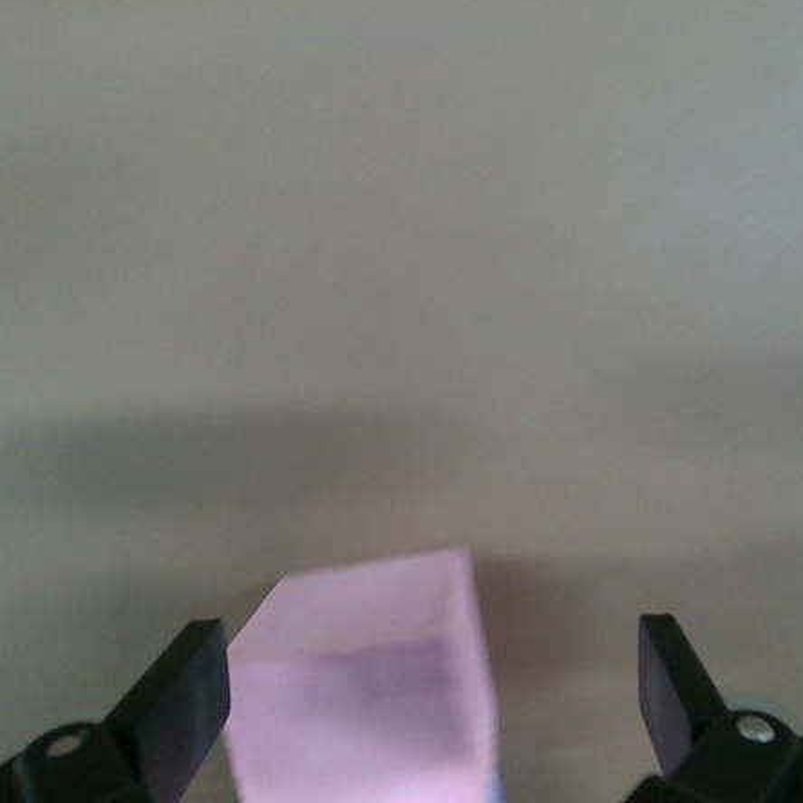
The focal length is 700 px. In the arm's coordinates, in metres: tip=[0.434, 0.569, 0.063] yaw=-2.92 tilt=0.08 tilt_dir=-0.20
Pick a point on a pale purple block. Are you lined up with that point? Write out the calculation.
Pale purple block: pixel (360, 677)
Going straight down, the gripper lands at: (435, 626)
Offset right in the picture ≈ -0.015 m
Offset up in the picture ≈ -0.008 m
Picture right, in the arm's axes = (cos(yaw), sin(yaw)) = (cos(-2.92), sin(-2.92)) = (-0.976, -0.220)
Picture up, in the arm's axes = (-sin(yaw), cos(yaw)) = (0.220, -0.976)
Move = offset right × picture right + offset up × picture up = -0.015 × (-0.976, -0.220) + (-0.008) × (0.220, -0.976) = (0.013, 0.011) m
Goal = tip + move = (0.434, 0.569) + (0.013, 0.011) = (0.447, 0.580) m
Length of the move = √(0.013² + 0.011²) = 0.017 m
Lined up (within 0.02 m)? 0.017 < 0.02, so yes
